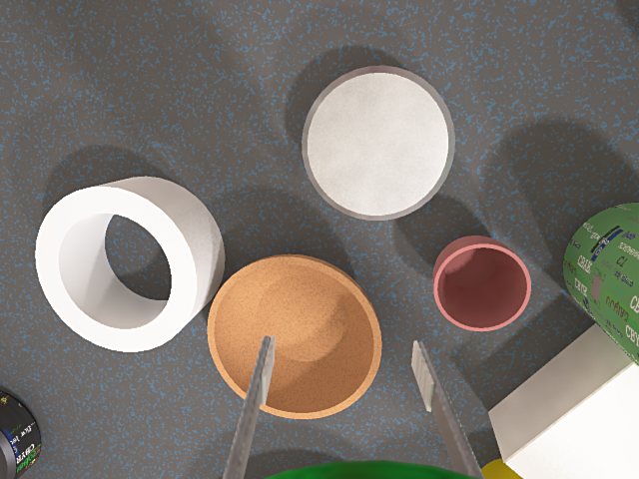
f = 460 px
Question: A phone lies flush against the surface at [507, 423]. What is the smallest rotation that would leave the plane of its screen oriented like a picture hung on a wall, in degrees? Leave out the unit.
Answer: 0

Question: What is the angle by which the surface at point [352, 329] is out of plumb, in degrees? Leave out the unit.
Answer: 48

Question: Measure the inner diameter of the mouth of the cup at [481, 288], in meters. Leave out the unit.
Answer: 0.047

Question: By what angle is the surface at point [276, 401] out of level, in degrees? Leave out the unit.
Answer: 80

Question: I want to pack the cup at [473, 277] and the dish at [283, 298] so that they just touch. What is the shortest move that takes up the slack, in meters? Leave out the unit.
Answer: 0.037

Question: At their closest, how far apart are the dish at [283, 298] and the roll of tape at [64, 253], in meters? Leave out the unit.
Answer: 0.008

